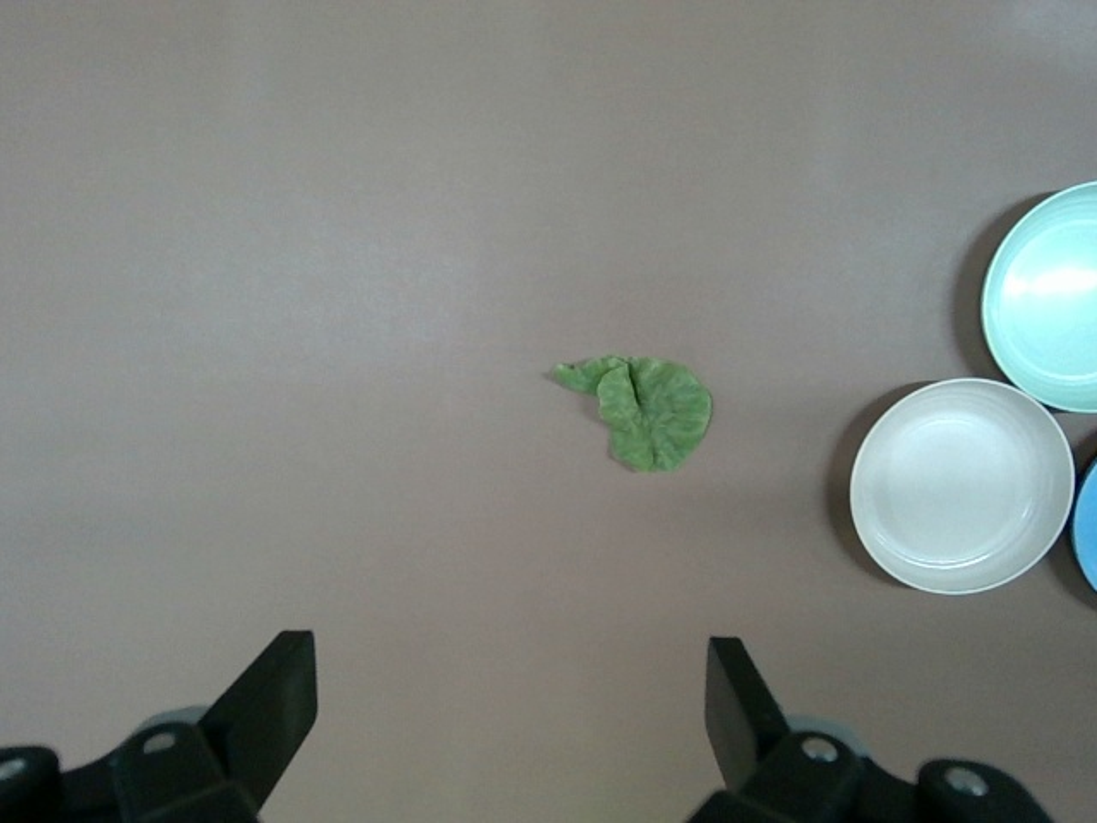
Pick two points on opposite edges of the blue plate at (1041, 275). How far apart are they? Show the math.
True size ≈ 16.8 cm
Opposite edges: (1039, 204), (1039, 400)
Size in pixels = 400 − 204 = 196 px
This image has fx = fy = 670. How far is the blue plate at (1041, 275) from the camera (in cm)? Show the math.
Depth = focal length × true size ÷ size in pixels = 670 × 16.8 ÷ 196 = 57.4 cm
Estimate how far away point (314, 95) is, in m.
0.60
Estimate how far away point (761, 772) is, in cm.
10.1
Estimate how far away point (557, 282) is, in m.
0.61
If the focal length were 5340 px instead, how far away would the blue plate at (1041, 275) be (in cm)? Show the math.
Depth = focal length × true size ÷ size in pixels = 5340 × 16.8 ÷ 196 = 457.7 cm
